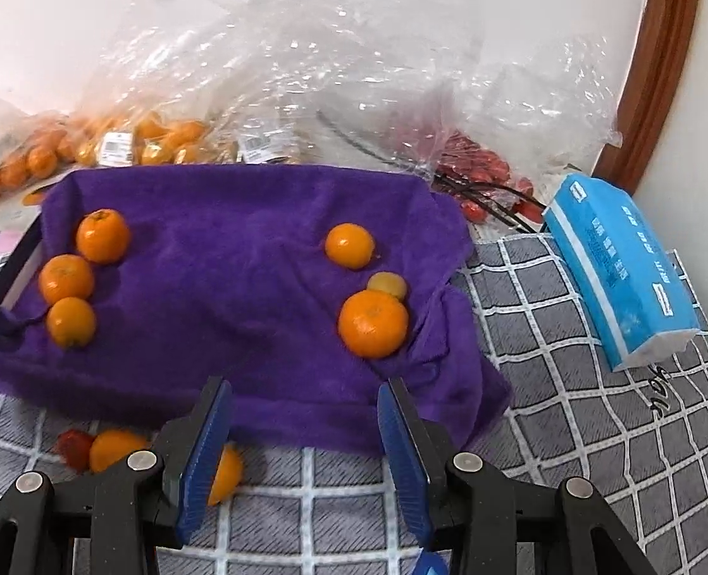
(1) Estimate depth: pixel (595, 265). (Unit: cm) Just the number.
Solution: 26.0
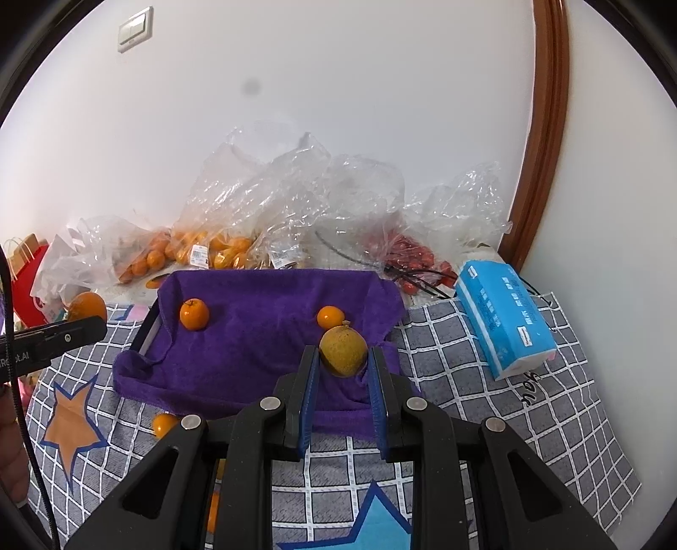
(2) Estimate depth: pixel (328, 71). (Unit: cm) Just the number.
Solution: 31.2
